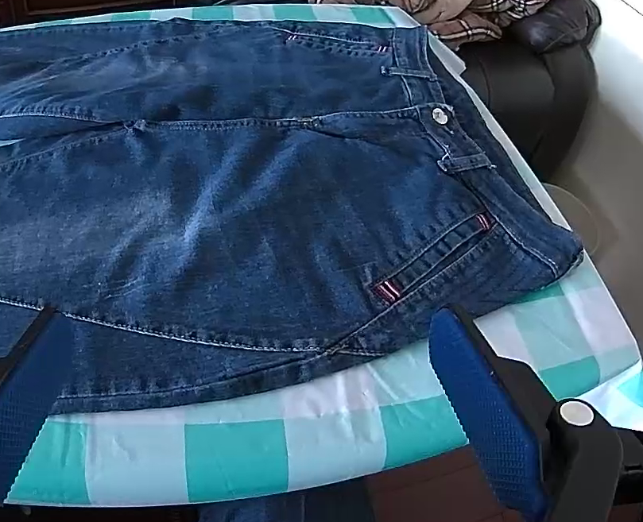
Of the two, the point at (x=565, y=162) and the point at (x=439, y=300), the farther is the point at (x=565, y=162).
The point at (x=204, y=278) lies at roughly 308 mm from the camera.
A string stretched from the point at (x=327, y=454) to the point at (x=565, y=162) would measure 1133 mm.
